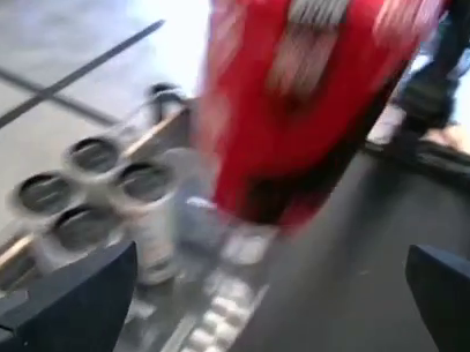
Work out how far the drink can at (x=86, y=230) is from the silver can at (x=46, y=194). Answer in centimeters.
5.9

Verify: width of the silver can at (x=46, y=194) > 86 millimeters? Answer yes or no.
No.

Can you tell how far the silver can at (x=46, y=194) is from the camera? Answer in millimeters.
348

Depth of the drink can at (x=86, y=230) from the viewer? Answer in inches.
12.9

